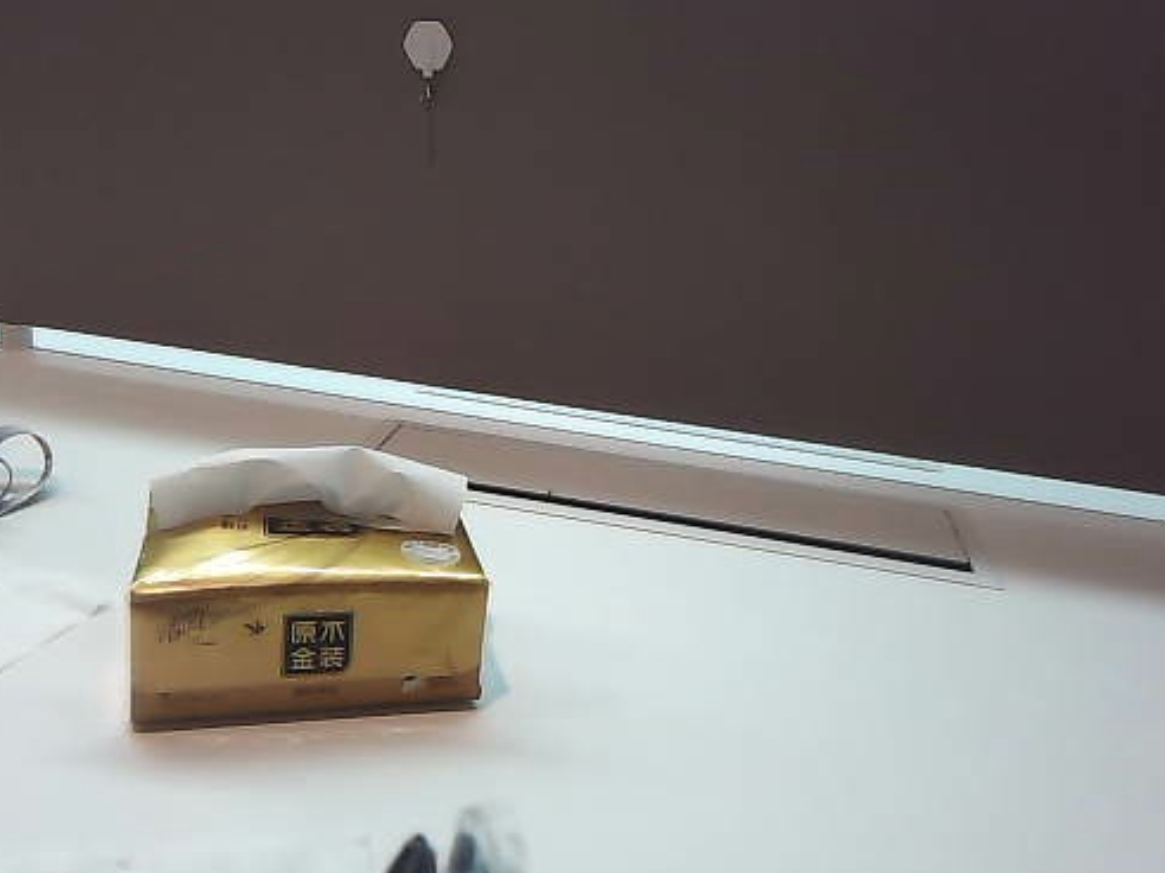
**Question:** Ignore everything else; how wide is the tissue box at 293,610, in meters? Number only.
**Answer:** 0.085

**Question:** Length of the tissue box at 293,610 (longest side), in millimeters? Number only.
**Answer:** 132

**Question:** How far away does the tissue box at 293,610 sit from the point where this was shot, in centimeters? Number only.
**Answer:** 40.9

